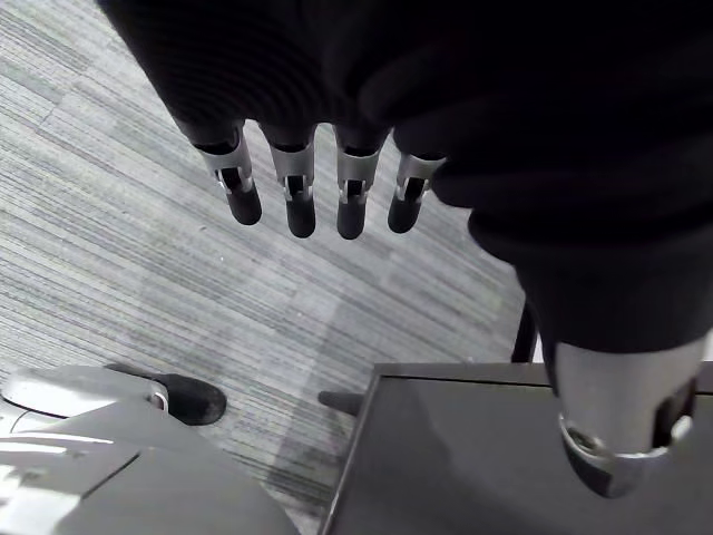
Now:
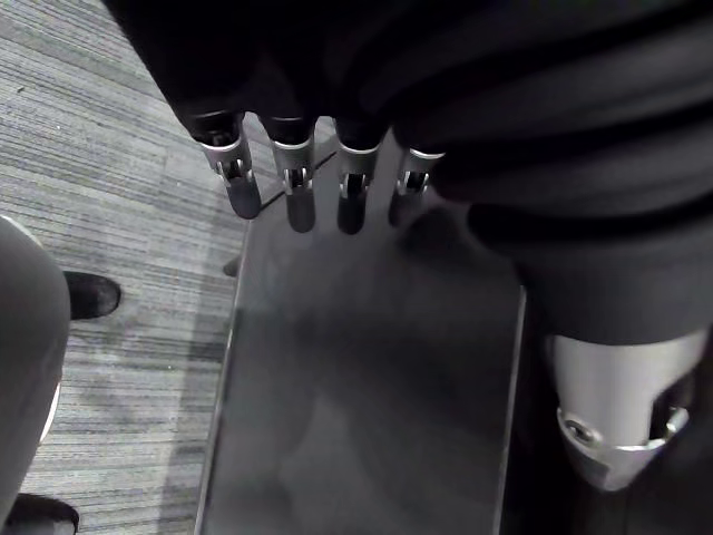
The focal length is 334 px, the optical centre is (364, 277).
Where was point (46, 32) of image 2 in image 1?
hidden
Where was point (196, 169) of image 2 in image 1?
[316, 303]
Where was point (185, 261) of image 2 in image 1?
[287, 383]
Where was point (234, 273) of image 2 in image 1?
[328, 402]
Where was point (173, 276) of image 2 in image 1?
[272, 397]
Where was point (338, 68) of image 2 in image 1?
on the gripper
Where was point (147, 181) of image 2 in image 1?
[276, 308]
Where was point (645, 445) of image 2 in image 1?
on the gripper
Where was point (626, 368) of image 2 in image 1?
on the gripper
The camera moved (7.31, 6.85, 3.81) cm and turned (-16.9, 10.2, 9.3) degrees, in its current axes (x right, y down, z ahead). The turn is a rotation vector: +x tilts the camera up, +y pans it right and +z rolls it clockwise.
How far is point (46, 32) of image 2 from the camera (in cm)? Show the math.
Match in image 1: hidden, so can't triangulate
Depth by eye ≈ 48.1 cm
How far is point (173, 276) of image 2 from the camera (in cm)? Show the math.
Match in image 1: (272, 397)
Lens distortion: small
Corrected for the turn = (272, 397) rotated by (16.9, -10.2, -9.3) degrees = (226, 316)
Shift in x = 226 - 173 = 53 px
Pixels from centre = 226 - 364 = -138 px
Depth = (focal length * move right - pixels from centre * move ahead) / shift = (334 * 7.31 - (-138) * 3.81) / 53 = (2441.54 - (-525.78)) / 53 = 2967.32 / 53 = 56.0 cm
